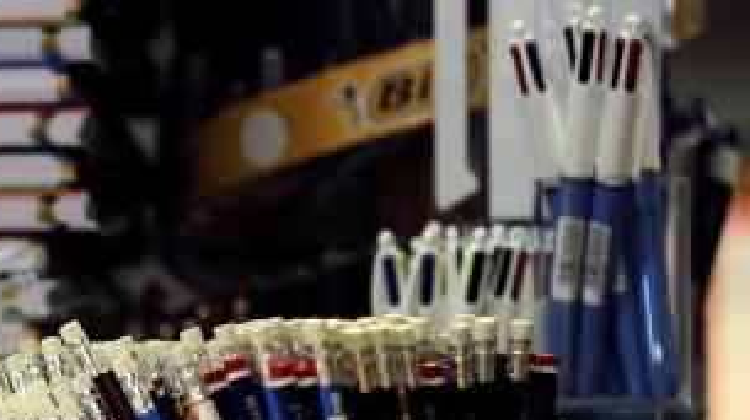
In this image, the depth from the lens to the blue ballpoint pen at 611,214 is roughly 5 ft.
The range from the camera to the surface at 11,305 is 5 ft.
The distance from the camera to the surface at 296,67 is 5 ft.
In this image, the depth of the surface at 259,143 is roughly 5 ft.
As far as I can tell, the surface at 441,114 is 5 ft from the camera.
